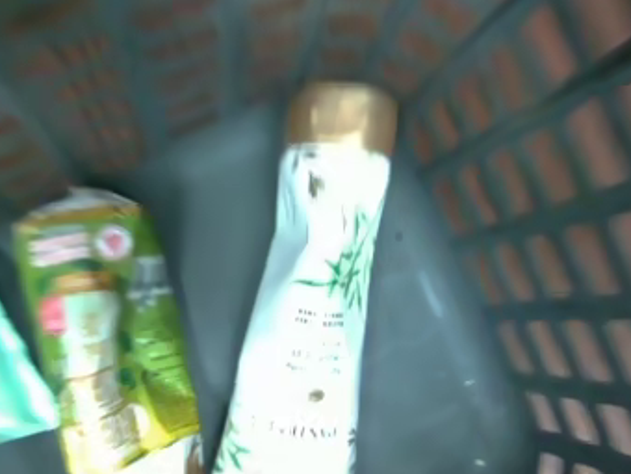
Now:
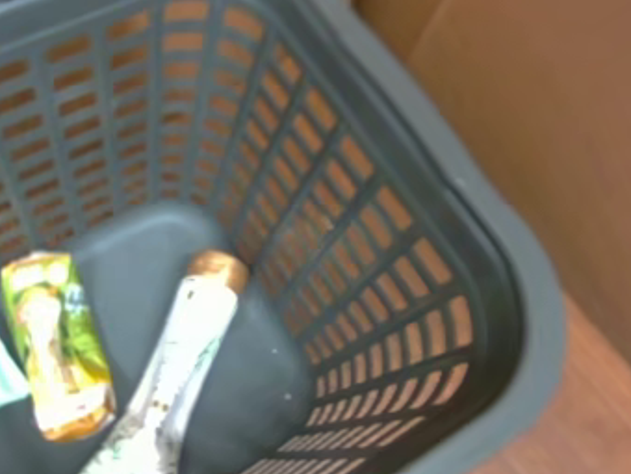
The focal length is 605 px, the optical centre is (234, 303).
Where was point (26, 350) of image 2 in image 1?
[58, 380]
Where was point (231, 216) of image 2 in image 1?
[450, 153]
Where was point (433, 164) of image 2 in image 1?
out of view
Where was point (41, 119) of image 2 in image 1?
out of view
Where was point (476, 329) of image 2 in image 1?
out of view
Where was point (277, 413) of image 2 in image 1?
out of view
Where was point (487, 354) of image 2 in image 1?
out of view
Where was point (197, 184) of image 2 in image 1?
[395, 81]
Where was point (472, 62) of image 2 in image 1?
out of view
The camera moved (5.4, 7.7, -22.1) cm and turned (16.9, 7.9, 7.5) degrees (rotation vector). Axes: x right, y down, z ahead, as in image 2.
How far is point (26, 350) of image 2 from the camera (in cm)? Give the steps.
Same point in image 1: (58, 380)
Lens distortion: small
With the camera's turn undone = (58, 380) rotated by (-16.9, -7.9, -7.5) degrees = (-33, 617)
Parallax in y = 617 - 350 = 267 px
Pixels from centre = 617 - 303 = 314 px
Depth = (focal length * move down - pixels from centre * move ahead) / parallax = (605 * 7.7 - 314 * (-22.1)) / 267 = (4658.5 - (-6939.4)) / 267 = 11597.9 / 267 = 43.4 cm
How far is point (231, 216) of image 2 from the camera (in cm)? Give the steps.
Same point in image 1: (450, 153)
Lens distortion: small
With the camera's turn undone = (450, 153) rotated by (-16.9, -7.9, -7.5) degrees = (346, 317)
Parallax in x = 346 - 231 = 115 px
Pixels from centre = 346 - 234 = 112 px
Depth = (focal length * move right - pixels from centre * move ahead) / parallax = (605 * 5.4 - 112 * (-22.1)) / 115 = (3267 - (-2475.2)) / 115 = 5742.2 / 115 = 49.9 cm
